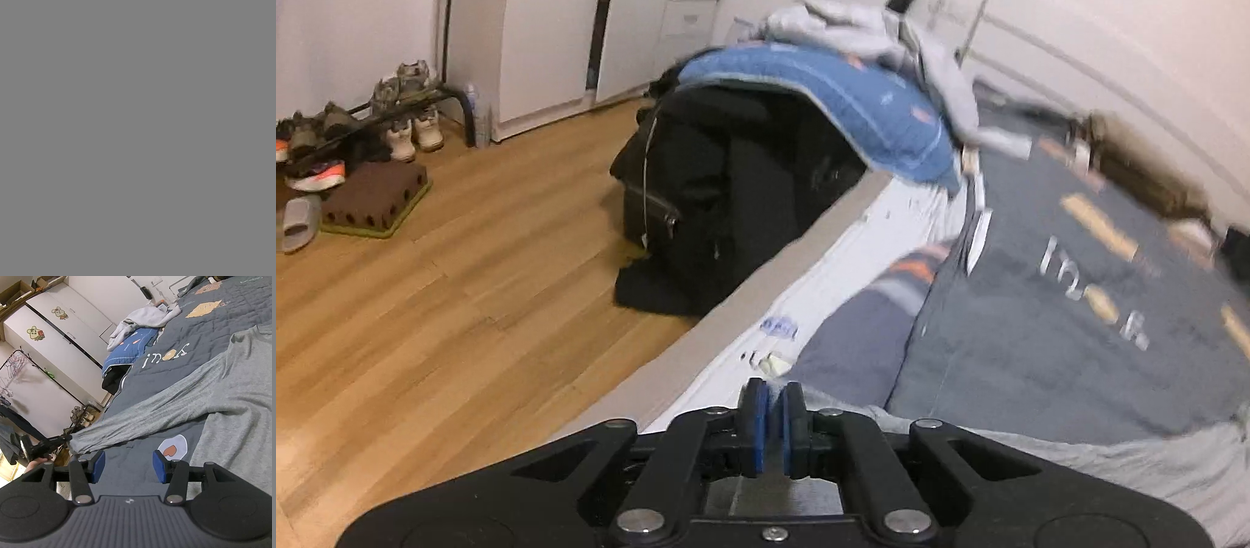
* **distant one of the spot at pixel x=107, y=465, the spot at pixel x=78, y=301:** spot at pixel x=78, y=301
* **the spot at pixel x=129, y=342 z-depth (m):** 0.91
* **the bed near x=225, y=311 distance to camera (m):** 0.45
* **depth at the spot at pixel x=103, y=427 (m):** 0.47
